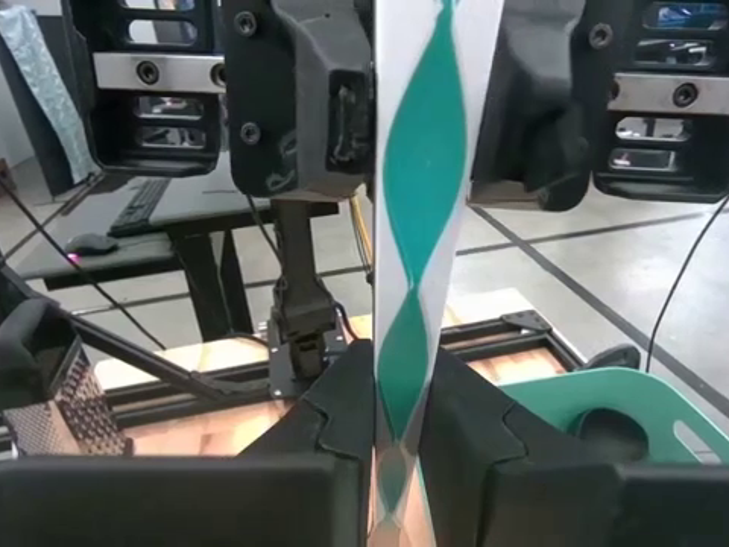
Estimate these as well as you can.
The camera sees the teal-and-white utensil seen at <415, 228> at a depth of 0.07 metres.
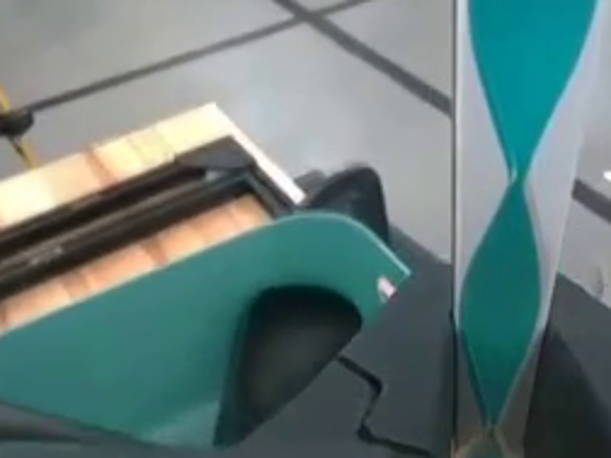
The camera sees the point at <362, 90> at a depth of 2.63 metres.
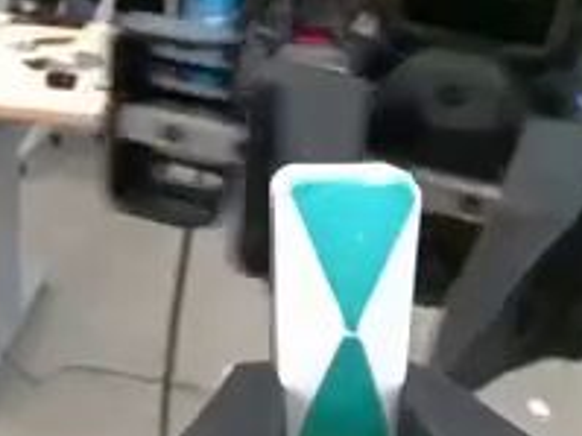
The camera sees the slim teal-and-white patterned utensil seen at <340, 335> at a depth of 0.10 metres.
